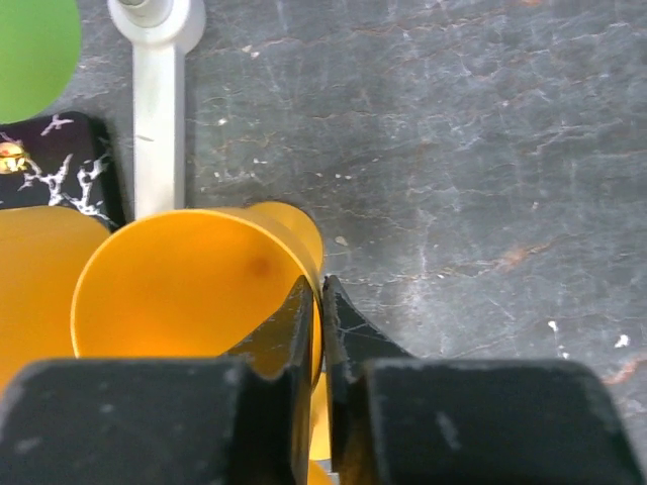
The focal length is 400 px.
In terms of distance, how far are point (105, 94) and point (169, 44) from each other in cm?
7.2

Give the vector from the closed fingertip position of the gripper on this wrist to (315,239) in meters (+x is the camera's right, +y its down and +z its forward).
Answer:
(-0.003, -0.020, 0.131)

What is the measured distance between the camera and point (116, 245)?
130 millimetres

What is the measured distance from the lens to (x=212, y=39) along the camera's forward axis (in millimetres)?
281

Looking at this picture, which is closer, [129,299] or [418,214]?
[129,299]

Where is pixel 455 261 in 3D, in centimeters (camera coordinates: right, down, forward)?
(9.4, 1.2, 27.9)

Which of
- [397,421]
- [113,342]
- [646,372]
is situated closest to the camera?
[397,421]

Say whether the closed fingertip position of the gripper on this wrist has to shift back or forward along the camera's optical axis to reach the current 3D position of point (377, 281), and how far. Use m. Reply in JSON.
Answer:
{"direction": "forward", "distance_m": 0.138}

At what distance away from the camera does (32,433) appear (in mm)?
31

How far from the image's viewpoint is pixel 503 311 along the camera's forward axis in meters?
0.279

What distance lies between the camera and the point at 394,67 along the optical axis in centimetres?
26.8

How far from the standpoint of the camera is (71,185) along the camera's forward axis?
0.287m

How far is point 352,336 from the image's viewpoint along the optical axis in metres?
0.090

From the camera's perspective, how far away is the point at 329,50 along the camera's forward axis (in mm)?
272

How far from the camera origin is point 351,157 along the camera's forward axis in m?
0.279

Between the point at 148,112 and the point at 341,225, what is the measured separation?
6.14 inches

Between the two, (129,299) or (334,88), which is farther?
(334,88)

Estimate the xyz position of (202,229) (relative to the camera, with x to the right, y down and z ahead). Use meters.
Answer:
(-0.049, -0.006, 0.162)

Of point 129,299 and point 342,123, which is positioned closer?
point 129,299

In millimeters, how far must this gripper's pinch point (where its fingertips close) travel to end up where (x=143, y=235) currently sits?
65

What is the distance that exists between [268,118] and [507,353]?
24.1 cm

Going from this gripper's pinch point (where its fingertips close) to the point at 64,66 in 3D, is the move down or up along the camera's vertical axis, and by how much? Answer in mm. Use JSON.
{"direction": "up", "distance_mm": 97}

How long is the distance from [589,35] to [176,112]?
278 millimetres

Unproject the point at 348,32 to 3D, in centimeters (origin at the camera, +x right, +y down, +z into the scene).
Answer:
(1.7, -14.5, 26.9)

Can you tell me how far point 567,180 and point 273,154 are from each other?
20.3 cm

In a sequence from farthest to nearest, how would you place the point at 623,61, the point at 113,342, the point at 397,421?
the point at 623,61, the point at 113,342, the point at 397,421

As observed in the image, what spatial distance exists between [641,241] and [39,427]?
0.331m
